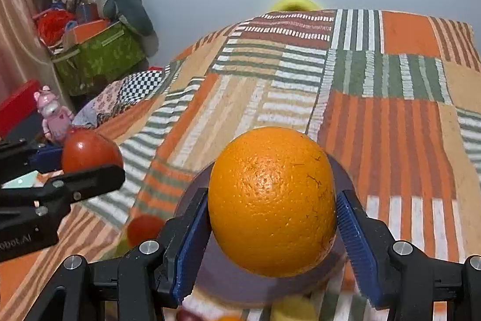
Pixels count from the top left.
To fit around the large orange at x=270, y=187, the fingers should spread 2.0 in.
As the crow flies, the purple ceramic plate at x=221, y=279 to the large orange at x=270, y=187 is 6.8 in.
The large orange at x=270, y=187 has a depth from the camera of 3.9 in.
